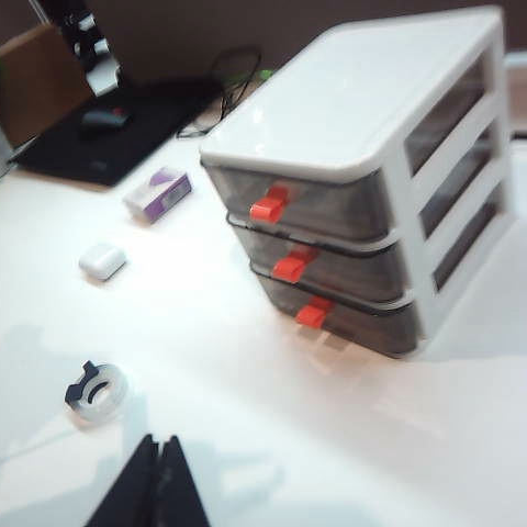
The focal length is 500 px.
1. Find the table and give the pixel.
(214, 362)
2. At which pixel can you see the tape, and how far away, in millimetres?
(97, 392), 426 millimeters
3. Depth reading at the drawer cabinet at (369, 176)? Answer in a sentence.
The depth is 251 millimeters.
